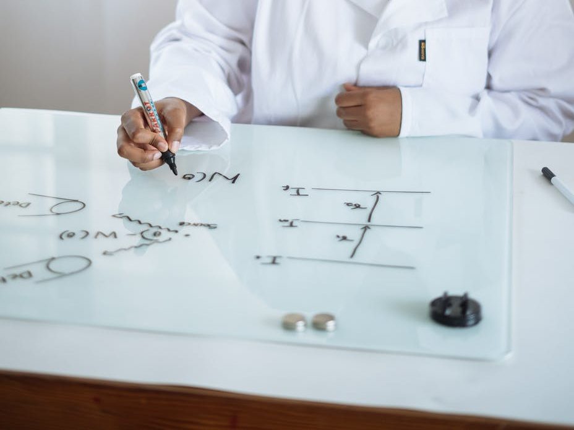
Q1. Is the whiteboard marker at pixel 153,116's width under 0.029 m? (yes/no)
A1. Yes.

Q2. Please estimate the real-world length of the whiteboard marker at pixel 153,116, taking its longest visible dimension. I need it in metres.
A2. 0.13

